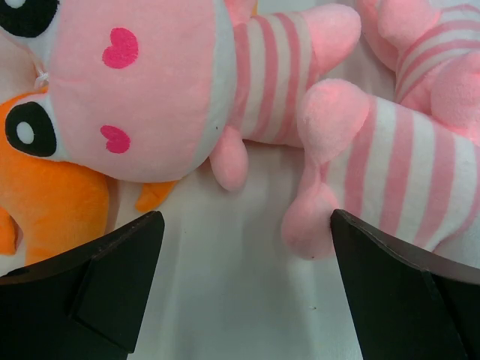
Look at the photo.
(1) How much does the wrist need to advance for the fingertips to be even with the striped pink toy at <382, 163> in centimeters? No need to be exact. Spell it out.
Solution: two centimetres
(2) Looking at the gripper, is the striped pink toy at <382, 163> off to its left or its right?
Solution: right
